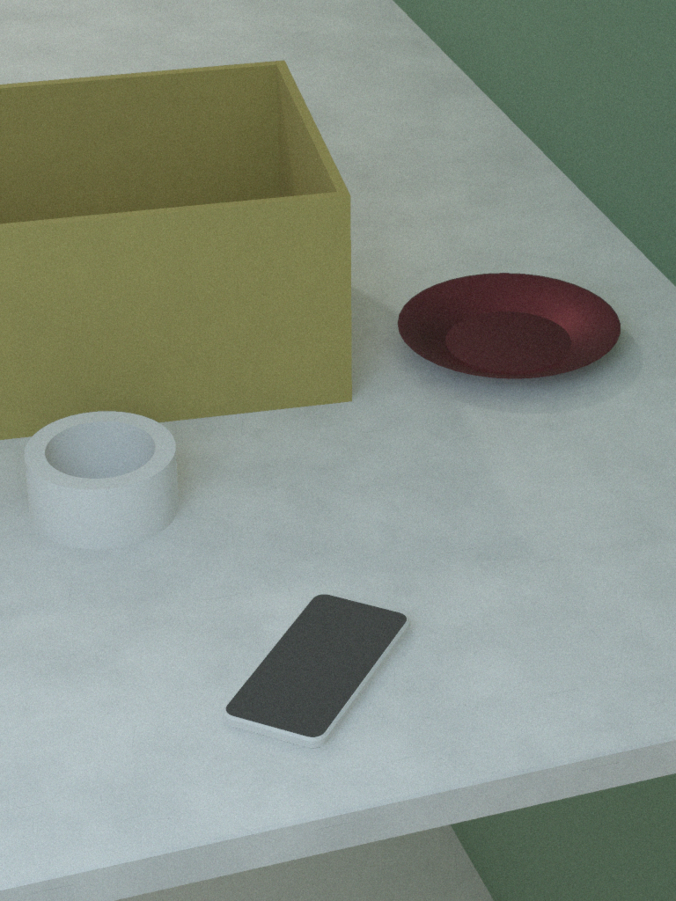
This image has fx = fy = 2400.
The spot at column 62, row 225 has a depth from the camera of 1.7 m.
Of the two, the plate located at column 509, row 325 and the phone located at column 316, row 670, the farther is the plate.
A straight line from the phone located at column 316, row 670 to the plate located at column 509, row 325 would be 0.5 m long.
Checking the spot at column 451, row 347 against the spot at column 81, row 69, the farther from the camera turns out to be the spot at column 81, row 69.
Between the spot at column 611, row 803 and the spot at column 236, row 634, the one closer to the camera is the spot at column 236, row 634.
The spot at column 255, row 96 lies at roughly 1.9 m from the camera.
